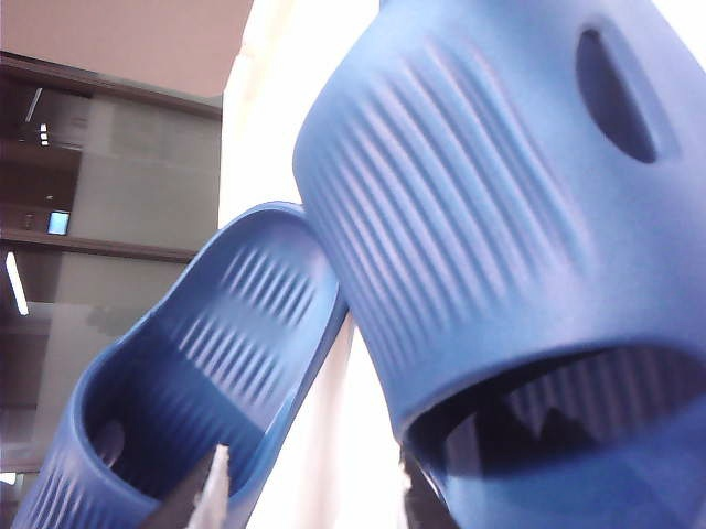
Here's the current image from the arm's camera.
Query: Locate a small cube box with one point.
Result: I don't see the small cube box anywhere in the frame.
Query: Find any resting slipper and give the pixel.
Result: (x=519, y=220)
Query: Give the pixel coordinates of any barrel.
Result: I don't see any barrel in this image.
